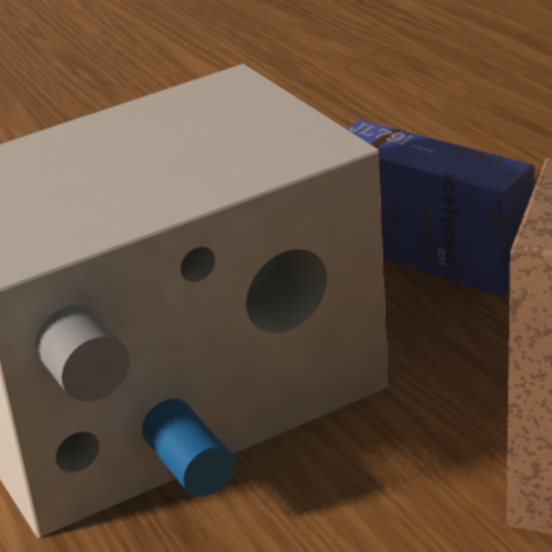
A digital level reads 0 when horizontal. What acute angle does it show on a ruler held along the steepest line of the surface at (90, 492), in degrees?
90
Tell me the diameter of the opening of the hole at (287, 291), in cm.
2.2
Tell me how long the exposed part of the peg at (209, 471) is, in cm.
2.1
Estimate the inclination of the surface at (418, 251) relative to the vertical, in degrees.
0
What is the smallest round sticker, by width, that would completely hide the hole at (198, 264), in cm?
0.9
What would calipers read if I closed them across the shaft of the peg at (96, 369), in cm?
1.5
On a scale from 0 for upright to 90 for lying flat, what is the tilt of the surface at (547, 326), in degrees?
0
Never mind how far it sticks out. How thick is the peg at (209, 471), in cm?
1.3
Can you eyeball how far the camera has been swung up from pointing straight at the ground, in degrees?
57
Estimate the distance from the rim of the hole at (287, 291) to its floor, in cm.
2.1
